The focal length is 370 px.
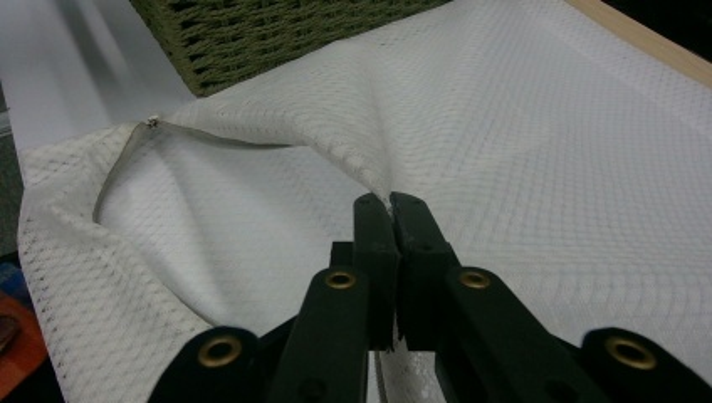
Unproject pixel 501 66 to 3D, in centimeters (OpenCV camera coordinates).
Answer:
(12.5, -11.6, 30.9)

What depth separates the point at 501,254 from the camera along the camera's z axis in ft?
0.706

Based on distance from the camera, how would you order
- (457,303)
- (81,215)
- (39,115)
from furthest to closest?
(39,115) → (81,215) → (457,303)

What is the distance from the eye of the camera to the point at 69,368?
164 millimetres

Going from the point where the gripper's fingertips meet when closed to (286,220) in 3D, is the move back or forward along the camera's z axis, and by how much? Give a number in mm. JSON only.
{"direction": "forward", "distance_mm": 108}

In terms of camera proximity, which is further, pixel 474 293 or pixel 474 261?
pixel 474 261

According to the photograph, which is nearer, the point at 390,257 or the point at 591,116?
the point at 390,257

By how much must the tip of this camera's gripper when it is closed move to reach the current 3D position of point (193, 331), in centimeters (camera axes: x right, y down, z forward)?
(-8.7, 5.5, 6.4)

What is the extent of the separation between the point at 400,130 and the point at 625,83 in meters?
0.207

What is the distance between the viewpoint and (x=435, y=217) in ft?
0.745

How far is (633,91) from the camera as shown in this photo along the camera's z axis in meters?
0.302

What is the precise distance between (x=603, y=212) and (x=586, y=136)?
67 mm

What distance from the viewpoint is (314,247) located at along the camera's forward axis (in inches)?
8.34

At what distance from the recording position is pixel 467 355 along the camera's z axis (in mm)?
63

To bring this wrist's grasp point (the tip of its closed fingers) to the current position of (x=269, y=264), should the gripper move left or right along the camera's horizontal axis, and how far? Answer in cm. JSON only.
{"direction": "left", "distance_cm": 5.7}

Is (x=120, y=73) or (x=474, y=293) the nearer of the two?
(x=474, y=293)

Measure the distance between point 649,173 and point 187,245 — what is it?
31.1cm

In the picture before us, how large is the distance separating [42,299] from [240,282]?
9.6 cm

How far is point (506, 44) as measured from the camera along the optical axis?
1.068ft

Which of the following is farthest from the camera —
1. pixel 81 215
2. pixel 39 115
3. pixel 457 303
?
pixel 39 115

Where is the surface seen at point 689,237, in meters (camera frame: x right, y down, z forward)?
(0.210, 0.022, 0.227)

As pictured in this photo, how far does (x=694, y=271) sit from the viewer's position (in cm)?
21.4

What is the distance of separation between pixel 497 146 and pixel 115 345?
0.257 meters

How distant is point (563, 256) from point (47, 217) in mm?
300

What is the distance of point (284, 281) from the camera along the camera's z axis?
20.0cm

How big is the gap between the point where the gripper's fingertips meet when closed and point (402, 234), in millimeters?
24

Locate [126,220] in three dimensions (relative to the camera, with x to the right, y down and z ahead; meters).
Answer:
(-0.137, 0.011, 0.217)
